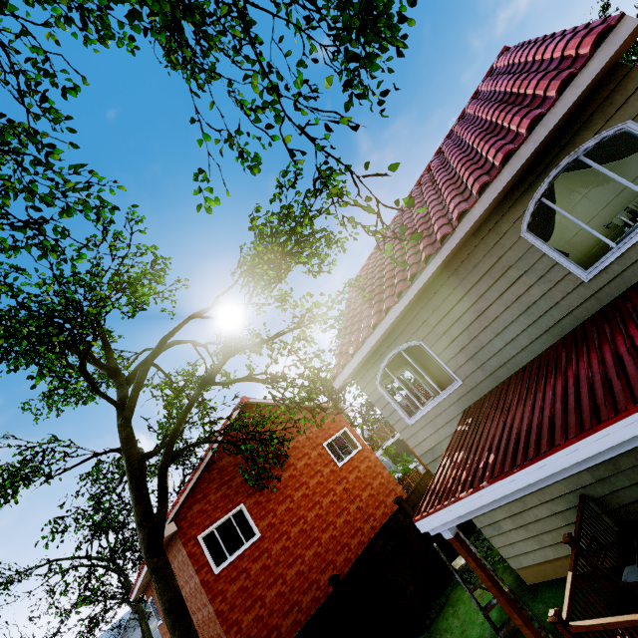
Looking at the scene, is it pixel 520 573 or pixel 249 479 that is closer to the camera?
pixel 520 573

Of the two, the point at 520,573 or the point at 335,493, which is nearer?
the point at 520,573

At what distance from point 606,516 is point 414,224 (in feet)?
24.2

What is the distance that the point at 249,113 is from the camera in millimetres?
6395

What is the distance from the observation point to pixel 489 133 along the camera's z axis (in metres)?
6.57

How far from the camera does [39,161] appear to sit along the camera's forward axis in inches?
268

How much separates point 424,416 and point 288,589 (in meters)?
9.36

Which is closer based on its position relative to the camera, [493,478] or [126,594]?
[493,478]

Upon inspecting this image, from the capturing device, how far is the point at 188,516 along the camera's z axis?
478 inches

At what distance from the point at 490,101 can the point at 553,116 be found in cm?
309

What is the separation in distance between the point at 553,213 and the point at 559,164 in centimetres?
81

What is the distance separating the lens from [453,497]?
4414 mm

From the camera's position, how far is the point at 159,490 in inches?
377

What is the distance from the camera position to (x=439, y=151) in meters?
10.1

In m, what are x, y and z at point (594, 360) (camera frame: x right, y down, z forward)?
(3.62, 0.54, 4.19)

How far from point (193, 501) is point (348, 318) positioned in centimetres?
952

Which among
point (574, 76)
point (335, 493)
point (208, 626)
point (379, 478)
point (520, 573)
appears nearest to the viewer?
point (574, 76)

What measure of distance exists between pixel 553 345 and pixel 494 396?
1.41m

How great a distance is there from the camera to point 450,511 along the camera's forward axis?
4391mm

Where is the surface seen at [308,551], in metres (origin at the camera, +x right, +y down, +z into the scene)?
(-0.43, 9.51, 13.04)

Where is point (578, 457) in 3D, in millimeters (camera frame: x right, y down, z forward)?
(2636, 1402, 3238)

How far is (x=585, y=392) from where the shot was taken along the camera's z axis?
12.4 ft

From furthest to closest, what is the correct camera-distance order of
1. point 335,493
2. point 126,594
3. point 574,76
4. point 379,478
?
point 126,594
point 379,478
point 335,493
point 574,76
